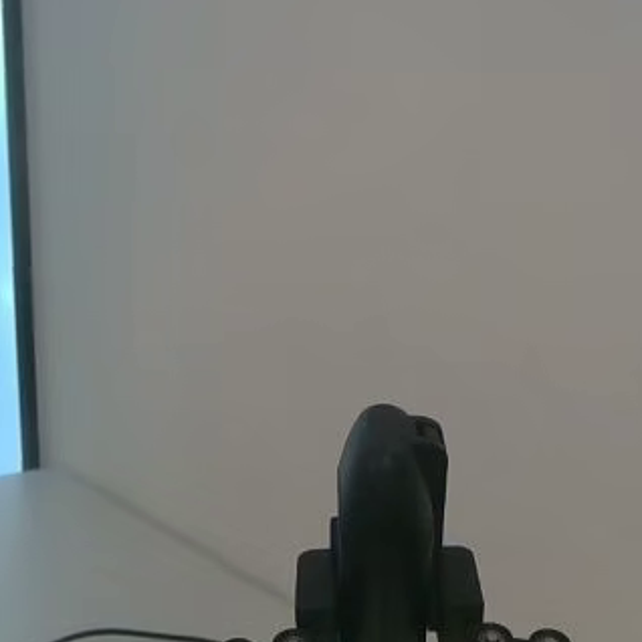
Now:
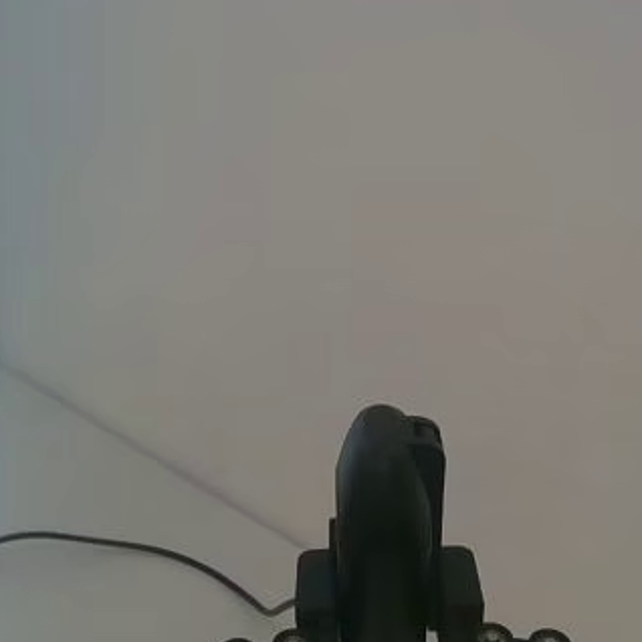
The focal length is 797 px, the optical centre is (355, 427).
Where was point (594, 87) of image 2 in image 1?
[608, 212]
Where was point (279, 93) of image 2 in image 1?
[321, 219]
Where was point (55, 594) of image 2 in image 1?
out of view
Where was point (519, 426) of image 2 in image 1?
[557, 516]
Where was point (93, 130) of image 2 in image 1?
[147, 251]
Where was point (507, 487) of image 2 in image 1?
[548, 573]
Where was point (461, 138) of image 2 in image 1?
[489, 257]
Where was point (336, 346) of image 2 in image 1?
hidden
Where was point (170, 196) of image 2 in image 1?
[220, 310]
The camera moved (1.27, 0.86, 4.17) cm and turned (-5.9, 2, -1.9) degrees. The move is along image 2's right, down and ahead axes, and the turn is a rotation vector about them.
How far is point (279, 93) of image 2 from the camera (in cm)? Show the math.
Same point in image 1: (321, 219)
Lens distortion: small
Without the rotation = (321, 219) rotated by (5.9, -2, 1.9) degrees = (300, 127)
Disparity in y = 127 - 93 = 34 px
Pixels from centre = 127 - 427 = -300 px
Depth = (focal length * move down - pixels from centre * move ahead) / disparity = (797 * 0.86 - (-300) * 4.17) / 34 = (685.42 - (-1251)) / 34 = 1936.42 / 34 = 57.0 cm
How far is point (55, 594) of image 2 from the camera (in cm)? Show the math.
Same point in image 1: out of view, so can't triangulate
Estimated depth ~ 52.7 cm
